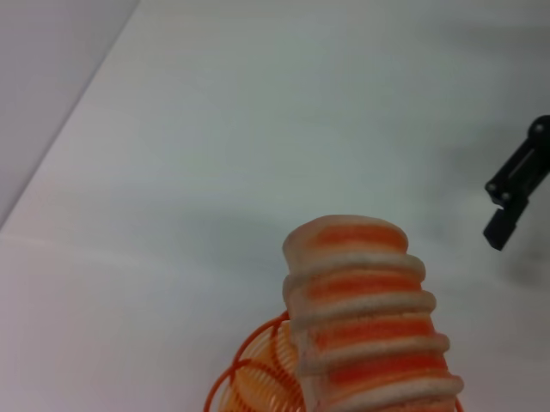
The estimated depth of the surface at (512, 382) from the camera is 0.329 m.
From where the picture was taken, the surface at (535, 304) is about 0.359 m away.
Measured from the camera, the surface at (546, 210) is 0.402 m away.
The distance between the lens and the surface at (430, 73) is 0.513 m.
As the crow flies, the surface at (430, 73) to the surface at (461, 215) is 0.173 m.
Relative to the camera, the surface at (119, 139) sits at a depth of 0.513 m.
From where the picture was taken, the surface at (170, 378) is about 0.359 m away.
